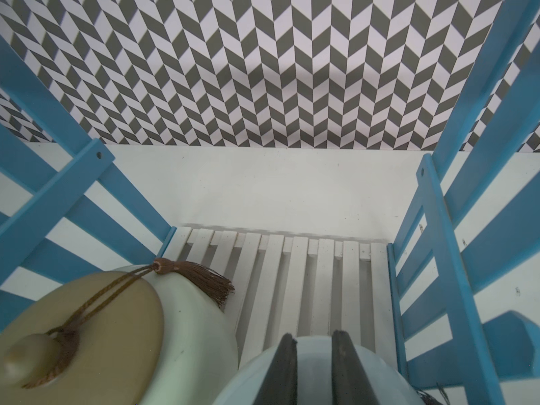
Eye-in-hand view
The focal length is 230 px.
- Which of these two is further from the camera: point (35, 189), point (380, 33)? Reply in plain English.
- That would be point (380, 33).
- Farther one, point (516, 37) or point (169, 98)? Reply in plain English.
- Point (169, 98) is more distant.
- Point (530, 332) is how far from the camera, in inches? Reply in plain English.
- Close to 3.0 inches.
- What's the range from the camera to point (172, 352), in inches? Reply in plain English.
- Estimated at 5.4 inches.
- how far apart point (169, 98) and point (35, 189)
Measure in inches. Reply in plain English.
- Roughly 10.2 inches.
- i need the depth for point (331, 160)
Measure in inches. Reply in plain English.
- The camera is 15.3 inches from point (331, 160).
